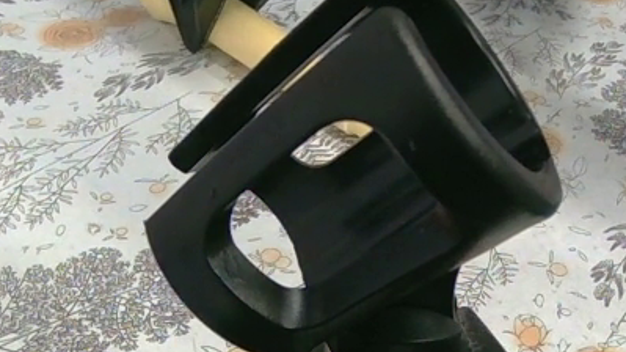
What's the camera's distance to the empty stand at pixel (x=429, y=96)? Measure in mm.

Maybe 70 mm.

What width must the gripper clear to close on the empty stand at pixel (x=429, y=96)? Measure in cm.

3.7 cm

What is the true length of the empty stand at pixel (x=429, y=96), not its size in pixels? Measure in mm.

That's around 53 mm.

